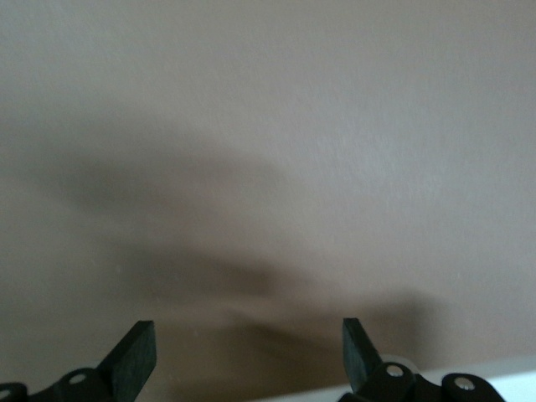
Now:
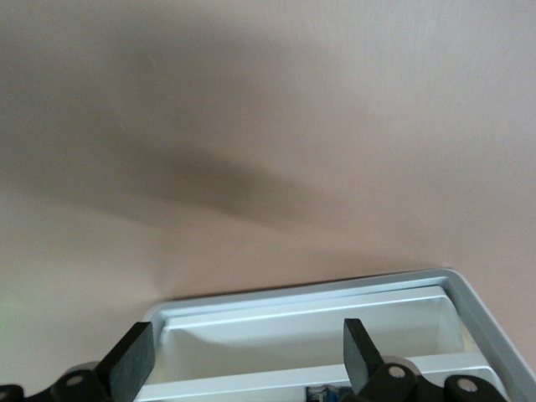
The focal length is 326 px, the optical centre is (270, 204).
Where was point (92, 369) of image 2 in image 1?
on the gripper
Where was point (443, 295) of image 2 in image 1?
out of view
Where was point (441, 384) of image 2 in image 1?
on the gripper
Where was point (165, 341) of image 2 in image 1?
out of view
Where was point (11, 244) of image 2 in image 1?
out of view
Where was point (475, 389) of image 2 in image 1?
on the gripper
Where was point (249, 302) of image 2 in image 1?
out of view
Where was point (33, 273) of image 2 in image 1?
out of view
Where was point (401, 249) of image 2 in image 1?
out of view
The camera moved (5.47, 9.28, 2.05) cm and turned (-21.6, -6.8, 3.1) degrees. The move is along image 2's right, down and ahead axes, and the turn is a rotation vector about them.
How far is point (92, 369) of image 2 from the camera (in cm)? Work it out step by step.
In image 1: it moves with the camera, so can't triangulate
Estimated depth ≈ 11.4 cm
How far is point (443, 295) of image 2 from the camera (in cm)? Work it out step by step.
In image 1: out of view, so can't triangulate
Estimated depth ≈ 26.9 cm
